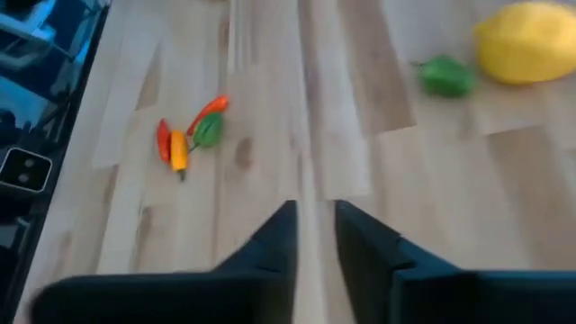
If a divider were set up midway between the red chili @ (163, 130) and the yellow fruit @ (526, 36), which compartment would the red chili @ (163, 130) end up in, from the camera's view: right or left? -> left
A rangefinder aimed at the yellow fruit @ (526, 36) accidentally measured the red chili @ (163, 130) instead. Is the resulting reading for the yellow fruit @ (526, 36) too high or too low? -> too high
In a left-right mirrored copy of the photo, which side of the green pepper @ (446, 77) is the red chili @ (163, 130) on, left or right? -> right
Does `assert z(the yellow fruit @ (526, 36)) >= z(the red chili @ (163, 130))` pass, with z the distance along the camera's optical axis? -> no
